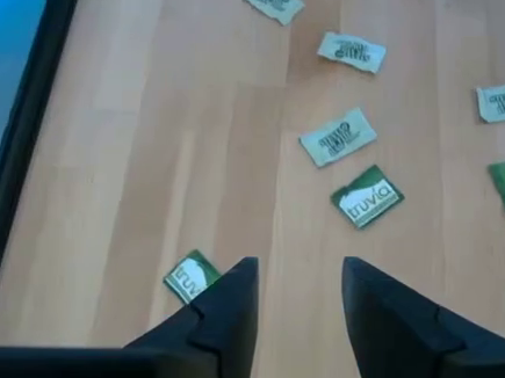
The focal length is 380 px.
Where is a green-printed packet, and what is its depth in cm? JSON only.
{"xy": [370, 195], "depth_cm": 31.7}
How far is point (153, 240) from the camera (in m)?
0.327
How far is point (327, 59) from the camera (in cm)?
36.4
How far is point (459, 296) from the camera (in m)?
0.289
